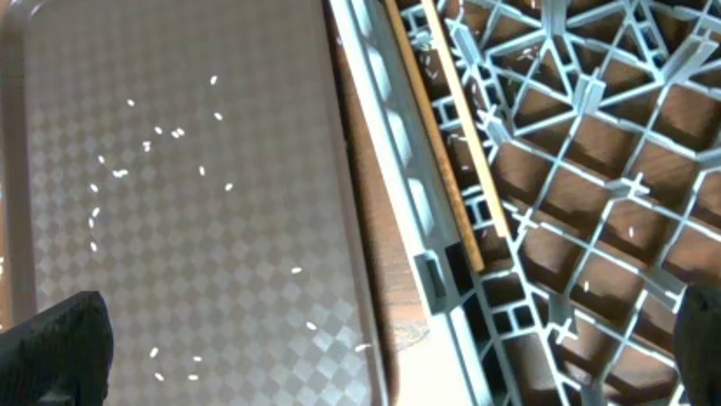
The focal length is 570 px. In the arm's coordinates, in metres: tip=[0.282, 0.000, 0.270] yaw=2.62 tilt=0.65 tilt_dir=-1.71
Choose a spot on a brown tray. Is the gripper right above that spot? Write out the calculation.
Brown tray: pixel (171, 58)
Going straight down, the gripper lands at: (510, 254)
Gap right in the image ≈ -0.260 m
Gap up in the image ≈ 0.147 m
Image right, in the arm's axes = (cos(yaw), sin(yaw)) = (cos(2.62), sin(2.62)) = (-0.867, 0.498)
Image up, in the arm's axes = (-sin(yaw), cos(yaw)) = (-0.498, -0.867)
Move = gap right · image right + gap up · image up = -0.260 · (-0.867, 0.498) + 0.147 · (-0.498, -0.867) = (0.152, -0.257) m
New position = tip + move = (0.282, 0.000) + (0.152, -0.257) = (0.434, -0.257) m
Distance to move = √(0.152² + (-0.257)²) = 0.299 m
Lined up (within 0.02 m)? 0.299 ≥ 0.02, so no
